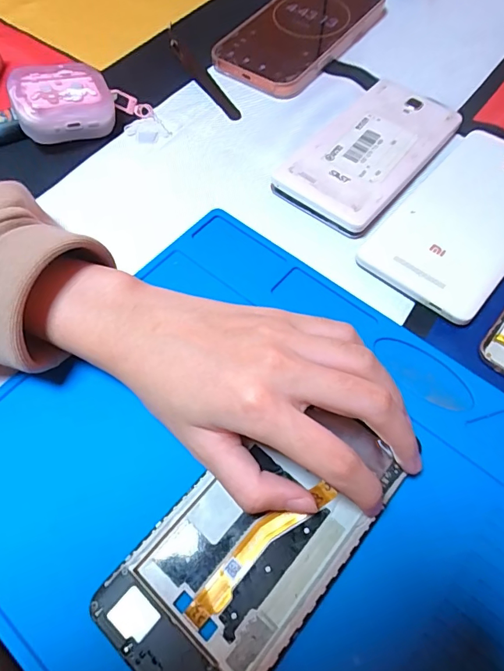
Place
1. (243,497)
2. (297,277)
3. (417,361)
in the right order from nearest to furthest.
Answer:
1. (243,497)
2. (417,361)
3. (297,277)

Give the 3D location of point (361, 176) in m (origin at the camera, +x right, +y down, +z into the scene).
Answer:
(0.072, -0.104, 0.286)

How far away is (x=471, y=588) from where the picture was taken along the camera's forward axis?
0.186m

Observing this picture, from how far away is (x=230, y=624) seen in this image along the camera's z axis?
0.178 meters

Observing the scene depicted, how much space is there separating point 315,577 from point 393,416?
0.251ft

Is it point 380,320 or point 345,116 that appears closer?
point 380,320

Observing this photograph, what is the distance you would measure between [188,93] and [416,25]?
222 mm

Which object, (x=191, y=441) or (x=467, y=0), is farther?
(x=467, y=0)

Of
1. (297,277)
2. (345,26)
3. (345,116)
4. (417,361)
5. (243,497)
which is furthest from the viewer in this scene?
(345,26)

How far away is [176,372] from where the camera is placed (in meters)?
0.191

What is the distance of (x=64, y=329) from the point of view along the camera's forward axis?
0.667ft

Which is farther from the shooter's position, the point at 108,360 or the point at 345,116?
the point at 345,116

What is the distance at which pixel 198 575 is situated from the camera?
0.186 m

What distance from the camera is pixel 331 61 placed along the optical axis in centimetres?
36.6

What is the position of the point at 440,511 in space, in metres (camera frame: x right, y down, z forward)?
(0.086, 0.081, 0.200)

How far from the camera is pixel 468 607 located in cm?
18.3

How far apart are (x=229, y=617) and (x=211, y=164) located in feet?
0.896

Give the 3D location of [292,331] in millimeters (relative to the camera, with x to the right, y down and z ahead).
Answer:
(18, -2, 195)

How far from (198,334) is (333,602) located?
0.418 ft

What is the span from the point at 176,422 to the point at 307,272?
0.123 meters

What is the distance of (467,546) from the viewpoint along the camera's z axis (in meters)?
0.194

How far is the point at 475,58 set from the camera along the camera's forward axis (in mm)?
370
